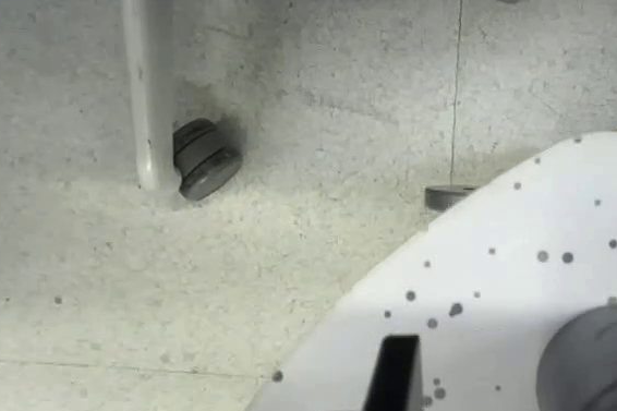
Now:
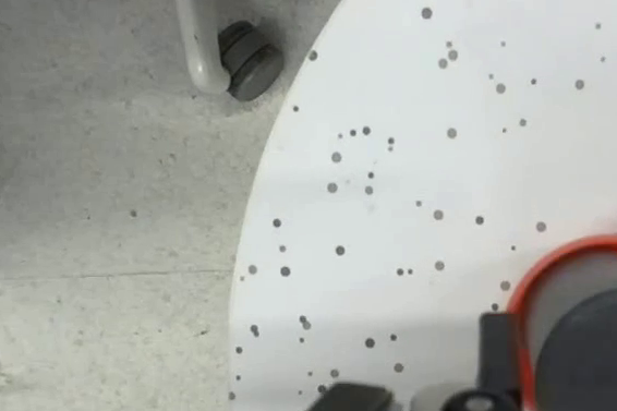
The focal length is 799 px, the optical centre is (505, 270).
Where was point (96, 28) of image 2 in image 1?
[42, 104]
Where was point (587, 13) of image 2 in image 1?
hidden
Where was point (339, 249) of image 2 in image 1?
out of view
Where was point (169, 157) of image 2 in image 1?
[105, 245]
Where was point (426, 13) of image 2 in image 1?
hidden
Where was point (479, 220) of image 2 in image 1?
out of view
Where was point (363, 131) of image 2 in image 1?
out of view
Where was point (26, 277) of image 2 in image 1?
out of view
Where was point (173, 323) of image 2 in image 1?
out of view
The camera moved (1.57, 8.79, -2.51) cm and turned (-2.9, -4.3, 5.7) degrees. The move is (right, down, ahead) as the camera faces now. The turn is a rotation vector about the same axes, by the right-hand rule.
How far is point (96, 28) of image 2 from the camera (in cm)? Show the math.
In image 1: (42, 104)
Lens distortion: small
Without the rotation = (42, 104) rotated by (2.9, 4.3, -5.7) degrees = (99, 112)
Shift in y = 112 - 28 = 84 px
Pixels from centre = 112 - 270 = -158 px
Depth = (focal length * move down - pixels from centre * move ahead) / shift = (799 * 8.79 - (-158) * (-2.51)) / 84 = (7023.21 - 396.58) / 84 = 6626.63 / 84 = 78.9 cm
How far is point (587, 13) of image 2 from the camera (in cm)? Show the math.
In image 1: hidden, so can't triangulate
Depth: about 23.6 cm
